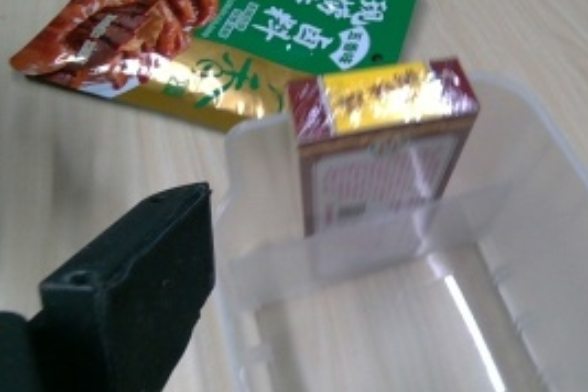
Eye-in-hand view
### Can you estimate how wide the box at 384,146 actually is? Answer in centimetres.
About 5.9 cm.

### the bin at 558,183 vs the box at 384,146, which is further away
It would be the bin.

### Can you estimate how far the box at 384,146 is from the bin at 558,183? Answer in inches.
That's roughly 3.3 in.

